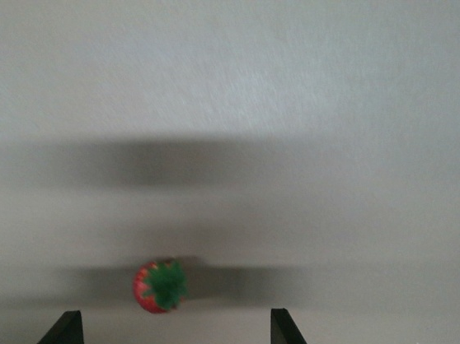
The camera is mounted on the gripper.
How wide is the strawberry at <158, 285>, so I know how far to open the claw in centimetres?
3.2 cm.
